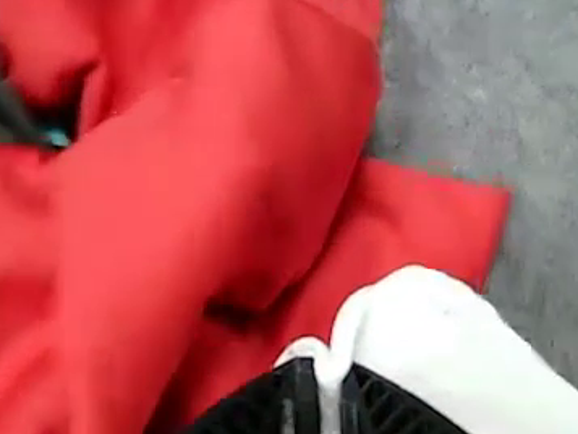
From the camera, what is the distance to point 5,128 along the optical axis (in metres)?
0.199

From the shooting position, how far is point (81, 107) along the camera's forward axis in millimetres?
205

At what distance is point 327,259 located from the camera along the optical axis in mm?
200

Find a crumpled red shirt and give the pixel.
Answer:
(149, 170)

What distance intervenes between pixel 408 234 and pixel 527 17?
7.5cm

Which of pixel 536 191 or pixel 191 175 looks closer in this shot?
pixel 191 175

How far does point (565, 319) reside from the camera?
0.696 feet

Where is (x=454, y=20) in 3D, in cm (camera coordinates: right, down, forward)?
(4.9, -5.8, 21.7)

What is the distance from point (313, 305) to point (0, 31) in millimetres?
109

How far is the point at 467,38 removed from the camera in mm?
217

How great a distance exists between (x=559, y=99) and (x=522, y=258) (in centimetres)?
4.9

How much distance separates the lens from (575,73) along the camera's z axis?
21.8cm

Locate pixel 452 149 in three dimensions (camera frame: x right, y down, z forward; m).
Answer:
(0.048, -0.020, 0.214)

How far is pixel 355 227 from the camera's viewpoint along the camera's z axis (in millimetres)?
204

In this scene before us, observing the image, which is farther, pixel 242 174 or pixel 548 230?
pixel 548 230

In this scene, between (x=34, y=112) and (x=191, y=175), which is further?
(x=34, y=112)

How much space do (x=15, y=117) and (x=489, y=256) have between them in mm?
132

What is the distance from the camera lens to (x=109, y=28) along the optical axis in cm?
20.9
